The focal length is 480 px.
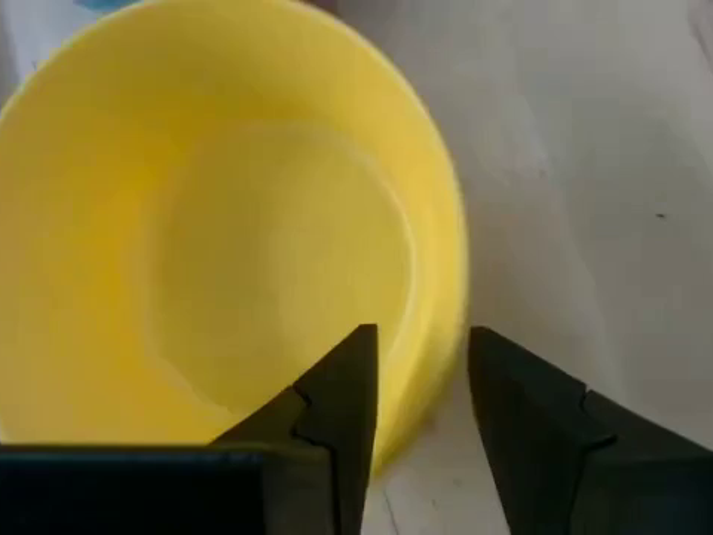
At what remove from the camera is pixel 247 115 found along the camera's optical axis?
137 mm

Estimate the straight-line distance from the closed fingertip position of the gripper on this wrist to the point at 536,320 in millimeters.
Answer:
36

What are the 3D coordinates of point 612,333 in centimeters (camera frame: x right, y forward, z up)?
(6.6, 12.0, -1.7)

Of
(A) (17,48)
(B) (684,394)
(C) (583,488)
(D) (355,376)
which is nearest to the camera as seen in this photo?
(C) (583,488)

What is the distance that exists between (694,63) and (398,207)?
85mm

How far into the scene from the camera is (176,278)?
146 millimetres

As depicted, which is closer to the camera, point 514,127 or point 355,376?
point 355,376

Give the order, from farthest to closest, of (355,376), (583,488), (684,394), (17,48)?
1. (17,48)
2. (684,394)
3. (355,376)
4. (583,488)

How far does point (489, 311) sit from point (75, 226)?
0.380 feet

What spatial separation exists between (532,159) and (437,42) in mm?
44

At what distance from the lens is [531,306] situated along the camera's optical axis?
126 mm

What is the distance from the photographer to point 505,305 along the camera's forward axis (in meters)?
0.128

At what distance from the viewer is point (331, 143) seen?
0.134 meters

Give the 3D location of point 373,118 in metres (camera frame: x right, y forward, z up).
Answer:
(0.004, 0.114, 0.035)

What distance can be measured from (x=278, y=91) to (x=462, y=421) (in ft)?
0.330

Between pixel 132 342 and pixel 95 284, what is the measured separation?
0.019 m

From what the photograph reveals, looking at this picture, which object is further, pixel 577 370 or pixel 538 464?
pixel 577 370

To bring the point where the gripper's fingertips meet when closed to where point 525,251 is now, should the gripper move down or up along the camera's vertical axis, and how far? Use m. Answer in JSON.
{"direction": "up", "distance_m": 0.025}

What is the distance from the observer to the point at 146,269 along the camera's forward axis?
14.7cm

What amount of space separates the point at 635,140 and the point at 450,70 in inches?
2.09

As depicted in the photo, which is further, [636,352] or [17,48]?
[17,48]

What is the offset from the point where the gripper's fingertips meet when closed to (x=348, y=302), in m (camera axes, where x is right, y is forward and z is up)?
(-0.019, 0.024, 0.011)

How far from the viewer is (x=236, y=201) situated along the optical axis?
0.143m

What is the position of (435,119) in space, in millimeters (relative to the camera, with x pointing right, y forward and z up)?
(23, 135, 42)

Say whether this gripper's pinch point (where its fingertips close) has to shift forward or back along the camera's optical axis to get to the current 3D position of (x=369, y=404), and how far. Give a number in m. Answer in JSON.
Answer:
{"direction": "back", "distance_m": 0.026}

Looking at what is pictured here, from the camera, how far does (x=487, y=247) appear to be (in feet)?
0.426

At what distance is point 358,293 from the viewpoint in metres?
0.131
